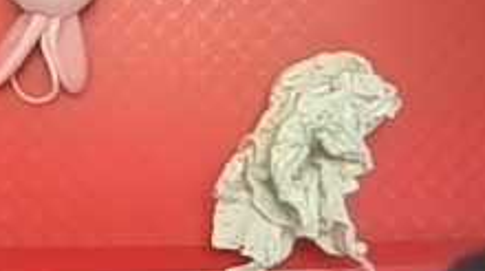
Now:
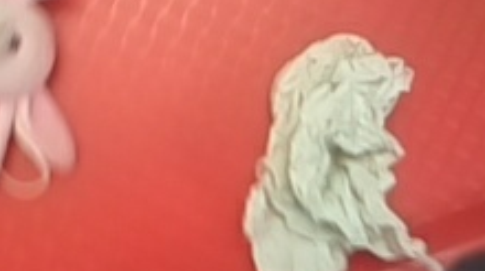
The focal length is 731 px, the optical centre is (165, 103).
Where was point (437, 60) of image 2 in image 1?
[422, 105]
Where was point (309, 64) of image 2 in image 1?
[314, 69]
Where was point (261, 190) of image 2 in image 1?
[241, 159]
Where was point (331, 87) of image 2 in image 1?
[330, 89]
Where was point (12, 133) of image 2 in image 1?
[36, 44]
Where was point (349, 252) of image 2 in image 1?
[298, 240]
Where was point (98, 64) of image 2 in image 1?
[129, 11]
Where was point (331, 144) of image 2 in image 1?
[314, 138]
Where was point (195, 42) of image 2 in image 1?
[219, 20]
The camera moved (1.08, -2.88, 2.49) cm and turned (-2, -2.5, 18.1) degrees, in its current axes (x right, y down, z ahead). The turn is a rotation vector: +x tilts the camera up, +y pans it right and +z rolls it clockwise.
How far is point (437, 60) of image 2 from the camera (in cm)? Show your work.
Match in image 1: (422, 105)
Lens distortion: small
Corrected for the turn = (422, 105) rotated by (2, 2.5, -18.1) degrees = (442, -7)
Disparity in y = -7 − 60 = -67 px
Pixels from centre = -7 − 103 = -110 px
Depth = (focal length × move down − pixels from centre × move ahead) / disparity = (731 × (-2.88) − (-110) × 2.49) / (-67) = (-2105.28 − (-273.9)) / (-67) = -1831.38 / (-67) = 27.3 cm
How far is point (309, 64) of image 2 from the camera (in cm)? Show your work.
Match in image 1: (314, 69)
Lens distortion: small
Corrected for the turn = (314, 69) rotated by (2, 2.5, -18.1) degrees = (325, -7)
Disparity in y = -7 − 64 = -71 px
Pixels from centre = -7 − 103 = -110 px
Depth = (focal length × move down − pixels from centre × move ahead) / disparity = (731 × (-2.88) − (-110) × 2.49) / (-71) = (-2105.28 − (-273.9)) / (-71) = -1831.38 / (-71) = 25.8 cm
